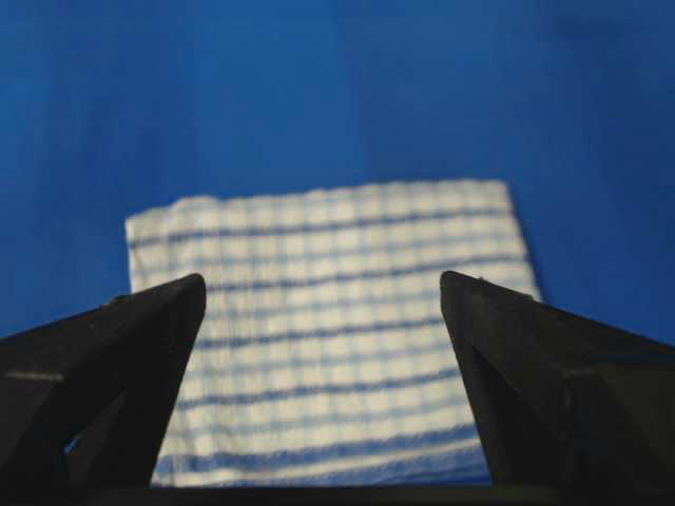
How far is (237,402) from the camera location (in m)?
0.292

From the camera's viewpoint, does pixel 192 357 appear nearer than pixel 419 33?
Yes

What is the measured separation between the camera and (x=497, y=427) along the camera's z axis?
127mm

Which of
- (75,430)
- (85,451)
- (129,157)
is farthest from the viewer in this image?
(129,157)

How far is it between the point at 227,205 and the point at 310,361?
8.6cm

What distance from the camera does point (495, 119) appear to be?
384 mm

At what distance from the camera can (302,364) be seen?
30.2 cm

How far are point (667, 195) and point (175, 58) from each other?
28.1cm

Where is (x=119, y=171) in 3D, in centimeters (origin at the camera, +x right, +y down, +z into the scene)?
(-10.9, -4.7, 35.1)

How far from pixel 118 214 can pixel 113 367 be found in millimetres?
252

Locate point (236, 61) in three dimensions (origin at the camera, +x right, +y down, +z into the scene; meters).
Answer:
(-0.055, -0.116, 0.394)

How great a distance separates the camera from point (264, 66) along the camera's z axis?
0.393 m

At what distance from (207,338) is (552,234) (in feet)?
0.589

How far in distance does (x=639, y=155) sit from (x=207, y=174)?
0.236 meters

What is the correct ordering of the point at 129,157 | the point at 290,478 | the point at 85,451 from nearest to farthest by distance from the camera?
1. the point at 85,451
2. the point at 290,478
3. the point at 129,157

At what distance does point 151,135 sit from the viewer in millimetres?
364

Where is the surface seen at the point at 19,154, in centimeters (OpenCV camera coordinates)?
(-16.2, -5.6, 35.3)

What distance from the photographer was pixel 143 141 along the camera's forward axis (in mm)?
361

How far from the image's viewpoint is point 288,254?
0.324 metres

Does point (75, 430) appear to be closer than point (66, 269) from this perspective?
Yes

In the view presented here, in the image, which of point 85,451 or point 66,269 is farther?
point 66,269

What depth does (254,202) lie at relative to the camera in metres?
0.330

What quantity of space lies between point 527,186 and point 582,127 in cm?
5.6
